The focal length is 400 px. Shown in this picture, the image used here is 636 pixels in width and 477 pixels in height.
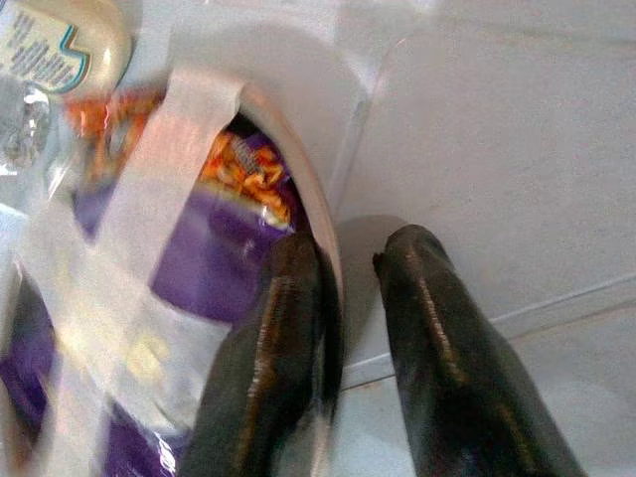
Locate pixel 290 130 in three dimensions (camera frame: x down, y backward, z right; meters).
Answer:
(-0.030, -0.117, -0.008)

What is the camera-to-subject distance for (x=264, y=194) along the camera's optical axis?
4.29 inches

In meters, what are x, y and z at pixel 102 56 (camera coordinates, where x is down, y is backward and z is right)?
(-0.083, -0.187, -0.100)

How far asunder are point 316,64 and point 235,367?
0.332ft

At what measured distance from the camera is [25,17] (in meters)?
0.162

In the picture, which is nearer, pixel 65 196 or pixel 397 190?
pixel 397 190

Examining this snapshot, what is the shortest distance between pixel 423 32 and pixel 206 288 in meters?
0.093

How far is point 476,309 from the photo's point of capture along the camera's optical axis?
74 millimetres

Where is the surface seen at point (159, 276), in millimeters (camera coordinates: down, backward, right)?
(12, -115, -45)

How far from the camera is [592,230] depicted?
8.4 centimetres

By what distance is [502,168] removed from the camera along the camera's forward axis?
9.6 centimetres

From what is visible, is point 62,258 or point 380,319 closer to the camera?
point 380,319

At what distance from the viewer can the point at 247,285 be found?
103mm

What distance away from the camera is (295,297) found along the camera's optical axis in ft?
0.225

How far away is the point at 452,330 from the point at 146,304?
8.7 centimetres

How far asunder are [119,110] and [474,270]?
12.1cm

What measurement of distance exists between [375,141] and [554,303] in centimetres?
6.0

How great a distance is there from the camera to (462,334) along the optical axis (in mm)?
67

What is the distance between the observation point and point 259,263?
0.097 metres
